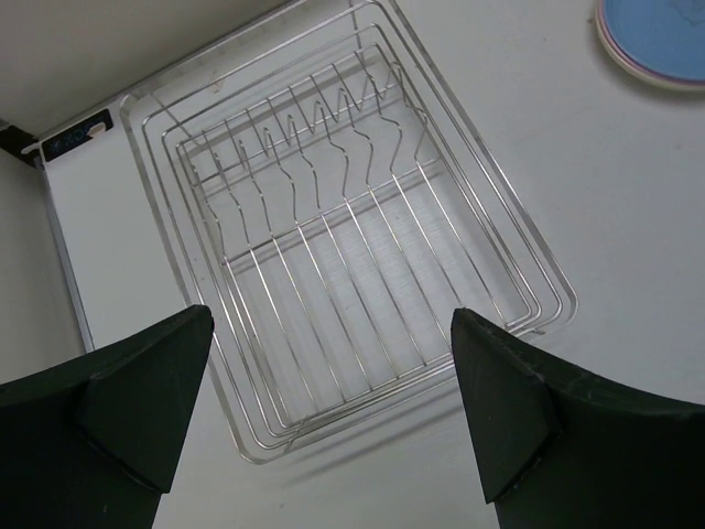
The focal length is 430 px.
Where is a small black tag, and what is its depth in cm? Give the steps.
Position in the image: (76, 137)
Edge pixels: (43, 153), (110, 117)
Span in the image = √((110 - 43)² + (153 - 117)²) = 76 px
Physical span ≈ 10.9 cm
Distance from the camera = focal length · physical span / span in the image = 430 · 10.9 / 76 = 61.7 cm
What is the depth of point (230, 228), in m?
0.52
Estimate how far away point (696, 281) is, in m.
0.43
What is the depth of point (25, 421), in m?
0.07
